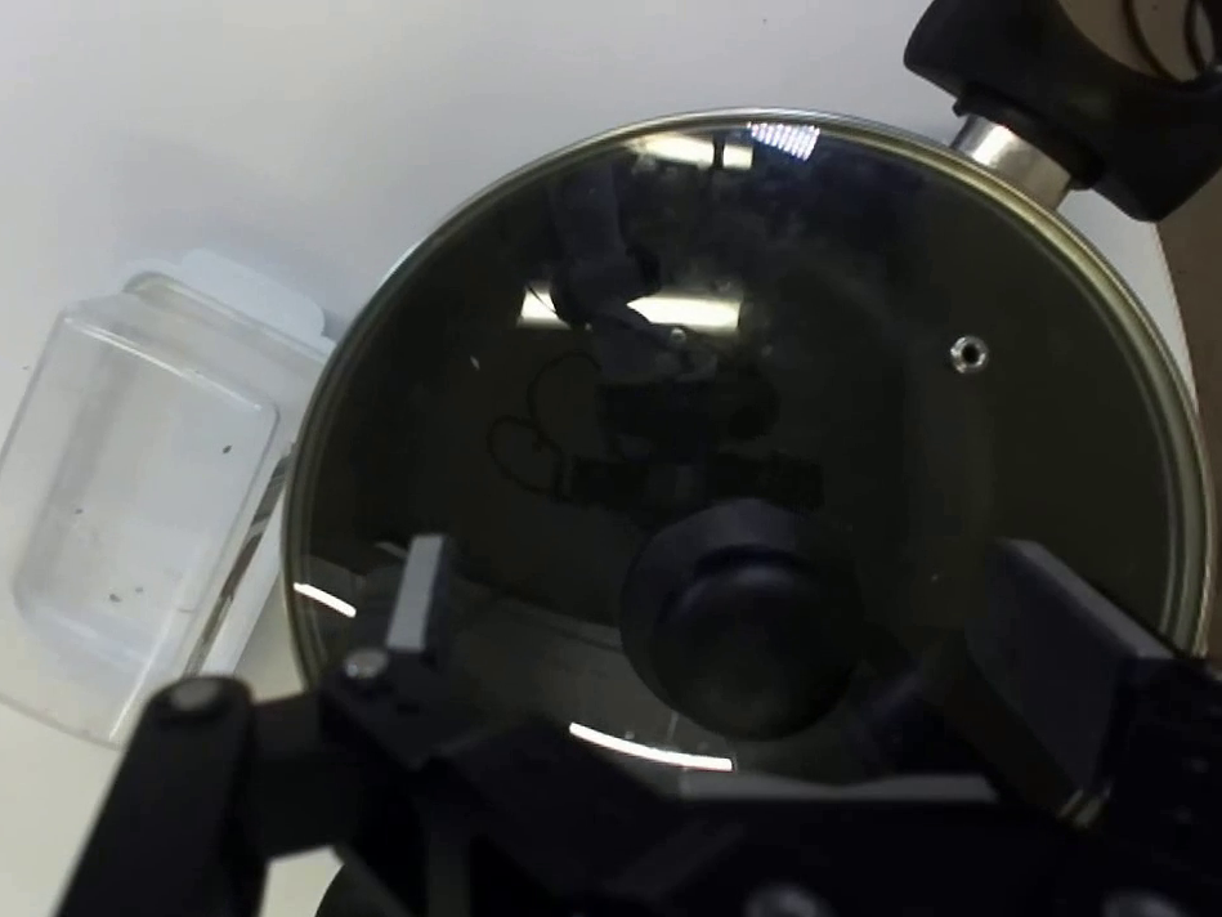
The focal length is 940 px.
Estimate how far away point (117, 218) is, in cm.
36.9
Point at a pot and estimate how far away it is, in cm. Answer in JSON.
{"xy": [746, 526], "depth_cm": 23.0}
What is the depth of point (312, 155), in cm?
35.7
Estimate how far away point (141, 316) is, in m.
0.33
